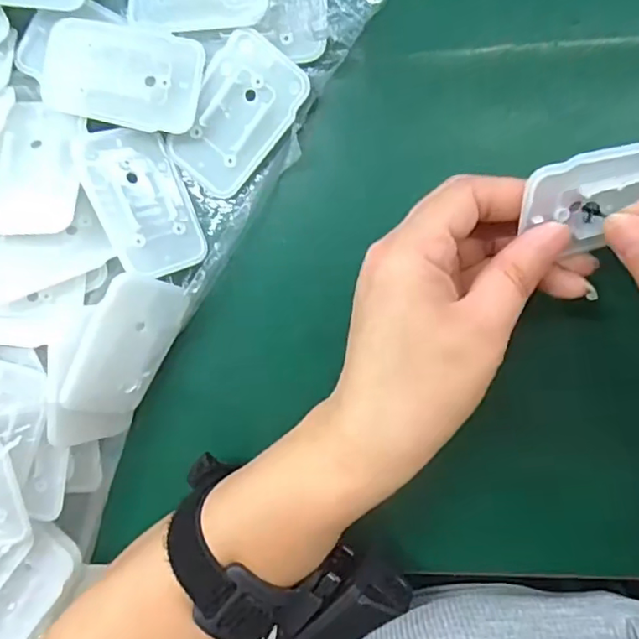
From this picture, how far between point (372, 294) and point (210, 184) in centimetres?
11.3

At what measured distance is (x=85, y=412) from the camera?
0.852ft

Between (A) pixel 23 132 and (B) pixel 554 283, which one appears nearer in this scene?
(B) pixel 554 283

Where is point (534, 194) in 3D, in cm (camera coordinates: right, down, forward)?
(7.7, -4.4, 20.0)

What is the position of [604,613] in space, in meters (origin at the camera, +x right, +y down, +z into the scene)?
(0.101, 0.104, 0.199)

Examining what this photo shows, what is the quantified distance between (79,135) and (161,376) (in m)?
0.118

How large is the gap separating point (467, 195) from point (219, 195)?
122 mm

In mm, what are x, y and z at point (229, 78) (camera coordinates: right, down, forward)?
(-40, -108, 252)

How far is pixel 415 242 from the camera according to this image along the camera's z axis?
7.63 inches

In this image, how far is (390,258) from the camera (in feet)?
0.642

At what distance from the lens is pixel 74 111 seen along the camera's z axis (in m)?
0.251

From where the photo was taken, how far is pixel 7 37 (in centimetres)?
25.7

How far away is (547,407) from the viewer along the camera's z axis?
0.997ft

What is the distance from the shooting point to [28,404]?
25.1 cm

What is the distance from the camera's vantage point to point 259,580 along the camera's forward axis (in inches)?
8.70

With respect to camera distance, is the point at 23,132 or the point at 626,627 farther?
the point at 23,132

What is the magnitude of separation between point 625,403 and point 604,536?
0.067 metres

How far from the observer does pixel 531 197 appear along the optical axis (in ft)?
0.658

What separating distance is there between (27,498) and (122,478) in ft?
0.141

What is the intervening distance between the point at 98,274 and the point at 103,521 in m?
0.124

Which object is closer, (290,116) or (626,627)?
(626,627)
